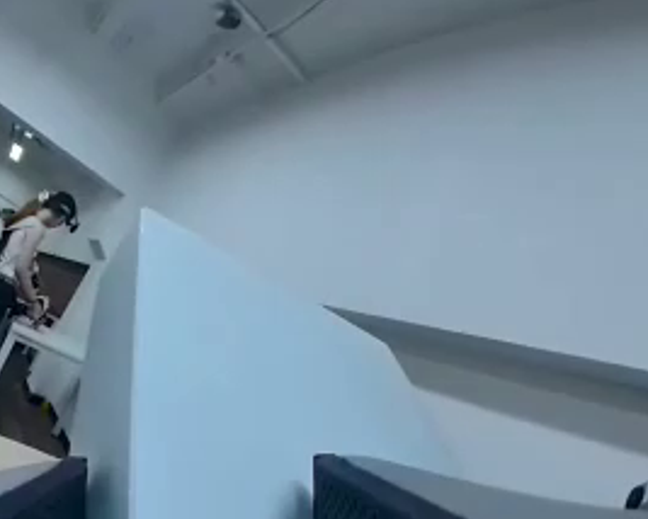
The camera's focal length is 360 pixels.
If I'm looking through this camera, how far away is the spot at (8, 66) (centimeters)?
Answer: 209.3 centimeters
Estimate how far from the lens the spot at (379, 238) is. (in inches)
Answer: 54.9 inches
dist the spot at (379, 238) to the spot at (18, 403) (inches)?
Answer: 115.0 inches
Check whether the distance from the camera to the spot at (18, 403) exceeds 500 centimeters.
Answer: no
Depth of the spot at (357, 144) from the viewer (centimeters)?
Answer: 177.2 centimeters
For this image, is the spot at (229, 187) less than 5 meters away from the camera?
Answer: yes
